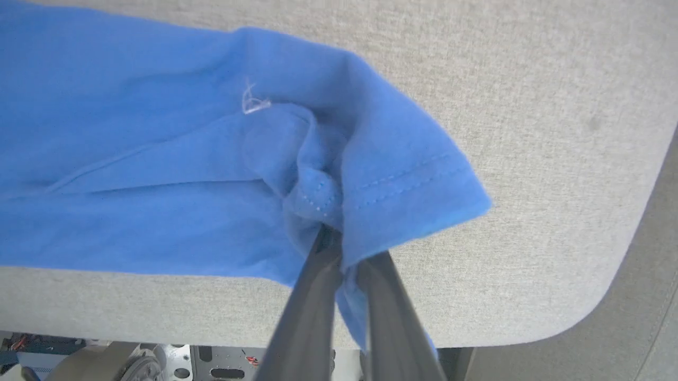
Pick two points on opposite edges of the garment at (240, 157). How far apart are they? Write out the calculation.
True span: about 13.6 cm
Opposite edges: (232, 276), (250, 28)
Apparent span = sqrt((250 - 232)^2 + (276 - 28)^2) = 249 px
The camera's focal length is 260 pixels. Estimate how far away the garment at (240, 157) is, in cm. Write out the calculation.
Depth = focal length * true span / apparent span = 260 * 13.6 / 249 = 14.2 cm
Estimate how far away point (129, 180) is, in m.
0.132
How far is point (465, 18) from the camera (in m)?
0.133
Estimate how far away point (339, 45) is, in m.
0.129
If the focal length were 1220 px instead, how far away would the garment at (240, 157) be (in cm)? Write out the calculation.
Depth = focal length * true span / apparent span = 1220 * 13.6 / 249 = 66.6 cm
